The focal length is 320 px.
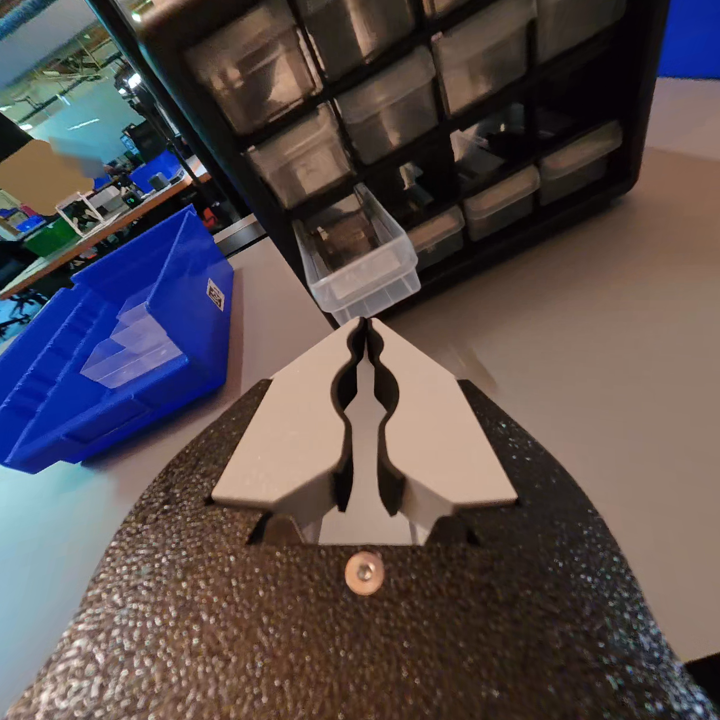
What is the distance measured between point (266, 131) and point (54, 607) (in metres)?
0.35

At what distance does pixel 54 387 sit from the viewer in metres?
0.36

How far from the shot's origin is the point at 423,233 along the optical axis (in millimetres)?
236

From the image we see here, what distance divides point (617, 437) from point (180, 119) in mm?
937

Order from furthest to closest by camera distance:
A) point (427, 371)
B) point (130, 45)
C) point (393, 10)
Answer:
point (130, 45), point (393, 10), point (427, 371)

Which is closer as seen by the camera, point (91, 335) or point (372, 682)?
point (372, 682)

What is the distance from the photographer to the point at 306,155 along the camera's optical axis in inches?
7.55

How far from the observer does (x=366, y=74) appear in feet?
0.56

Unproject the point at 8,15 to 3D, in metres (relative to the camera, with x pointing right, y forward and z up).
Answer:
(-4.726, 4.350, 4.673)

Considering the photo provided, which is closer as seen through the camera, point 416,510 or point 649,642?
point 649,642

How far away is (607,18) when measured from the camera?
0.18 m

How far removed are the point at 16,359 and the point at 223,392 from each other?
239 millimetres

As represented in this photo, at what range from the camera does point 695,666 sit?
0.10m

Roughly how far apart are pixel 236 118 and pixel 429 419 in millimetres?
193

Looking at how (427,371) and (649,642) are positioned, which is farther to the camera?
(427,371)

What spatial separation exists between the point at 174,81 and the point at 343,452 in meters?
0.19

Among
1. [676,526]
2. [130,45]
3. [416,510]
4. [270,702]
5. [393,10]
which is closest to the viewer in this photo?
[270,702]

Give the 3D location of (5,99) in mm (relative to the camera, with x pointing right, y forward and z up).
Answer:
(-5295, 4851, 3924)

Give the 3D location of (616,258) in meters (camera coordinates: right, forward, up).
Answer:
(0.178, 0.215, 0.071)

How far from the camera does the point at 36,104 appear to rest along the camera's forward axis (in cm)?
502.0

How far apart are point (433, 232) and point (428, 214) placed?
13mm

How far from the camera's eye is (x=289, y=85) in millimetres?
169

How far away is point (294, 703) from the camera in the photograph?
3.9 centimetres
